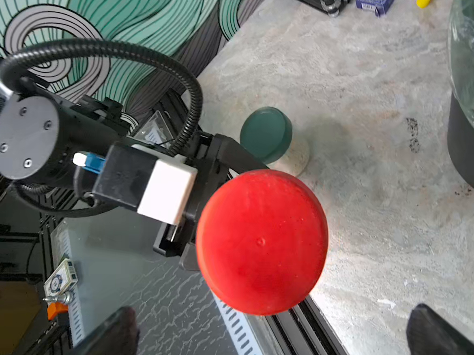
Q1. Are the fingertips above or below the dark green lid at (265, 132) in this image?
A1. below

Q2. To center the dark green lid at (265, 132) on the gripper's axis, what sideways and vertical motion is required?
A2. 0.3 cm to the left, then 5.5 cm down

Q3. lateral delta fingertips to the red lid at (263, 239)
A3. 0.2 cm to the left

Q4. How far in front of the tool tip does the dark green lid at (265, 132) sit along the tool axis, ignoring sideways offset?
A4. 32.4 cm

